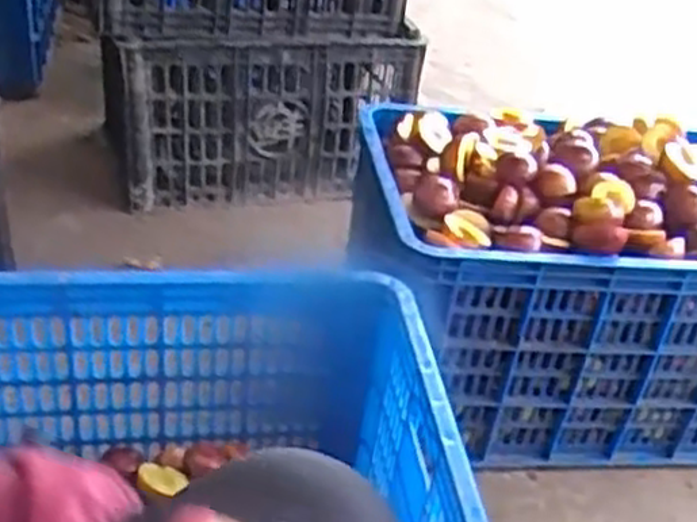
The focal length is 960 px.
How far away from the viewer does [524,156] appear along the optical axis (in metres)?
1.051

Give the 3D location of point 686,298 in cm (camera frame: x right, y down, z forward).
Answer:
(34.1, 3.7, 94.9)

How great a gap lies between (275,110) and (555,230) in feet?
2.057

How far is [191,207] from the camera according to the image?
1.574m

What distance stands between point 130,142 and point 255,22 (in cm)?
27.4

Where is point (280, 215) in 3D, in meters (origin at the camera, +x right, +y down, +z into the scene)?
(-0.112, -0.076, 1.642)

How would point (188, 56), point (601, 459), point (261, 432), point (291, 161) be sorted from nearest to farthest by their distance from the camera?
point (261, 432)
point (601, 459)
point (188, 56)
point (291, 161)

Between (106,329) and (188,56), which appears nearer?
(106,329)

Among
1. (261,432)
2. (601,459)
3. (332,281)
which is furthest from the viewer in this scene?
(601,459)

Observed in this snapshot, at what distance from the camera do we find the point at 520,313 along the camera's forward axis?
1004mm

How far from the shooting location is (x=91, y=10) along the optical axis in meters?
1.585

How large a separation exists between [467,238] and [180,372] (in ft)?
1.070

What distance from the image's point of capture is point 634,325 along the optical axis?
985 millimetres

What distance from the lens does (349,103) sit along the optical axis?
1543mm

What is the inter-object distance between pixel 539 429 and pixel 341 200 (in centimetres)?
67.0

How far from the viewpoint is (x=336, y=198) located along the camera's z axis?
5.446 feet

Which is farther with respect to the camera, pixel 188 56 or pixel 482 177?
pixel 188 56

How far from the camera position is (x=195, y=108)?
4.895 feet

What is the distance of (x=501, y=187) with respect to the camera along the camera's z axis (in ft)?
3.519

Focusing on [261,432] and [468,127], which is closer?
[261,432]

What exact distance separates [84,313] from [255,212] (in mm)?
748

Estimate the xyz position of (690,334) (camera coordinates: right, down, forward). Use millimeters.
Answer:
(357, 77, 980)

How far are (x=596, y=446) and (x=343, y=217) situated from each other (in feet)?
2.324
